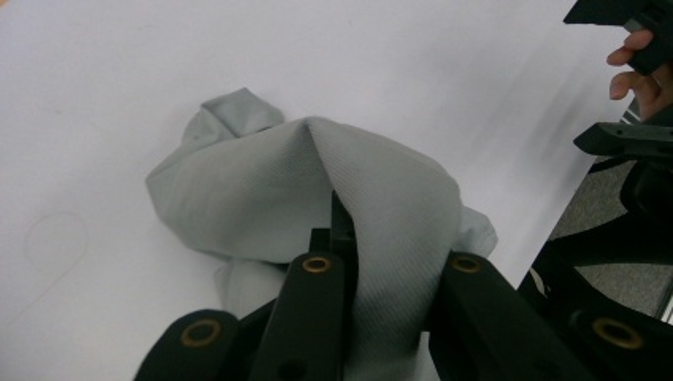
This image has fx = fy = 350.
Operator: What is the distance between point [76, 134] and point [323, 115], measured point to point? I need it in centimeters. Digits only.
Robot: 20.2
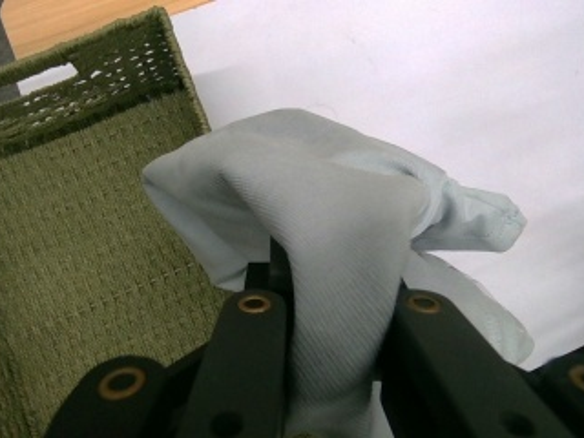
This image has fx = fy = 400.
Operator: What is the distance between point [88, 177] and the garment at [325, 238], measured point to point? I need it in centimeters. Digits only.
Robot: 37.6
